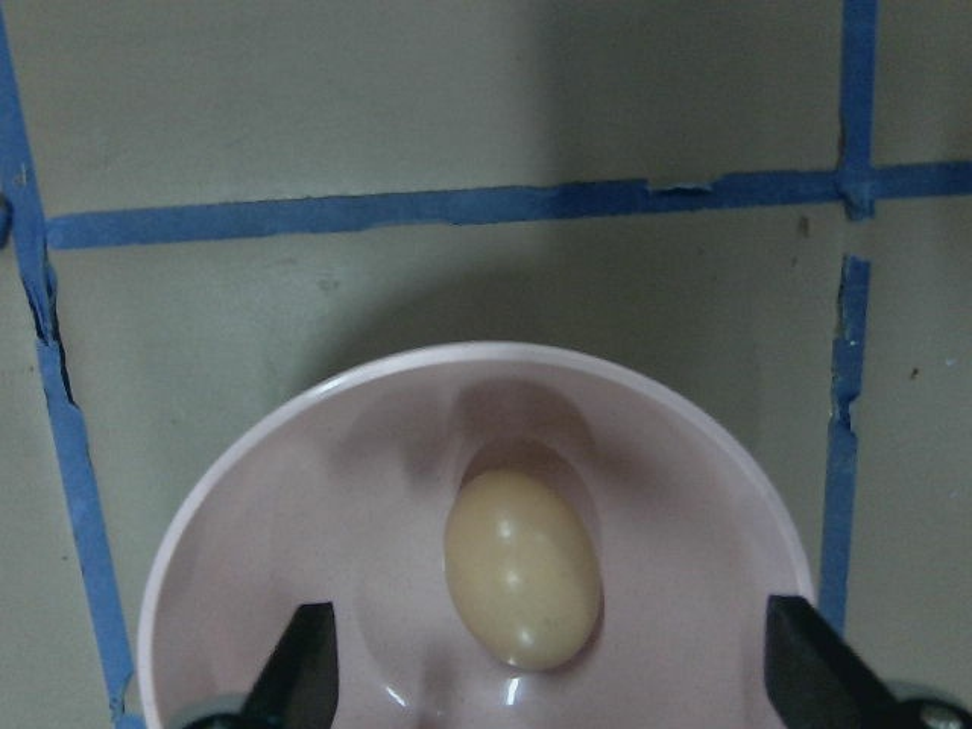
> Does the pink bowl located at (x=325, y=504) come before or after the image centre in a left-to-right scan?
before
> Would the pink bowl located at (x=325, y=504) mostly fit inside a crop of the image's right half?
no
